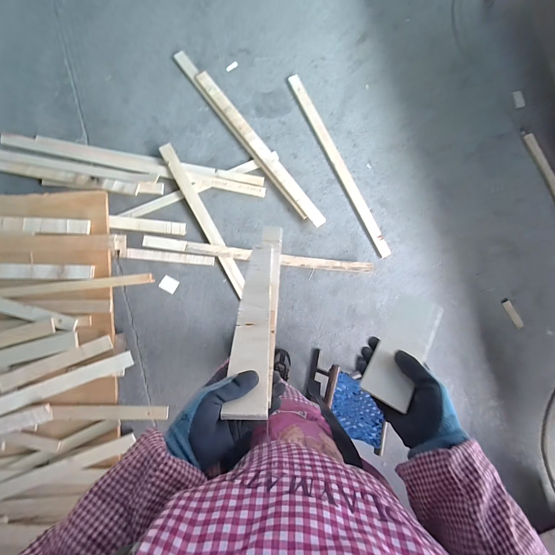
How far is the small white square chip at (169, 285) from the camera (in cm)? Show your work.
Opposite edges: (161, 280), (176, 289)
Real span ≈ 7.7 cm
Span in the image = √((176 − 161)² + (289 − 280)²) = 17 px
Focal length ≈ 270 px
Depth = focal length × real span / span in the image = 270 × 7.7 / 17 = 122.3 cm
